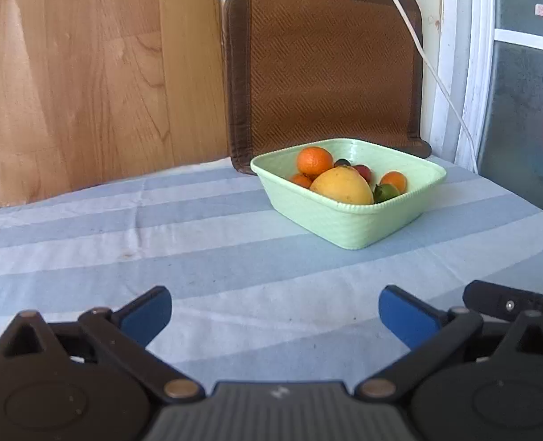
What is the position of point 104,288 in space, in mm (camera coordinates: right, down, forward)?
(-142, 59, 254)

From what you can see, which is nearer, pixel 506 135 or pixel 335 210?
pixel 335 210

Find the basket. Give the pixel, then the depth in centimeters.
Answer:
[354, 224], 27.2 centimeters

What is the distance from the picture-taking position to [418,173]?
14.36 inches

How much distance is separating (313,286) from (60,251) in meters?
0.26

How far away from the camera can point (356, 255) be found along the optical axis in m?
0.29

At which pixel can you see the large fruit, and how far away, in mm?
(341, 185), 288 mm

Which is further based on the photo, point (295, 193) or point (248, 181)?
point (248, 181)

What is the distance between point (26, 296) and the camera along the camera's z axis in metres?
0.23

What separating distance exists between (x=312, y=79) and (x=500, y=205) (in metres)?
0.35

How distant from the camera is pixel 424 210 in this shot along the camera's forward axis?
1.177ft

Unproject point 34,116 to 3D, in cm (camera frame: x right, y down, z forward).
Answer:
(-36.7, -15.6, 39.7)

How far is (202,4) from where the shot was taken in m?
0.40

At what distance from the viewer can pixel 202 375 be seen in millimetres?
186

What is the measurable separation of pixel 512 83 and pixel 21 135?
2.724ft

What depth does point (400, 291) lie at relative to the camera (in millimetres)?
128

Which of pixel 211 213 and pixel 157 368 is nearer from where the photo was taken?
pixel 157 368

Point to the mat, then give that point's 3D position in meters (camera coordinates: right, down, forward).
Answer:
(325,71), at (0.088, -0.245, 0.502)

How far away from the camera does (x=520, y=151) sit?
0.46m

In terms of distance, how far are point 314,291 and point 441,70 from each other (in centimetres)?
58.1

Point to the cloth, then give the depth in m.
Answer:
[182,262], 0.287 m
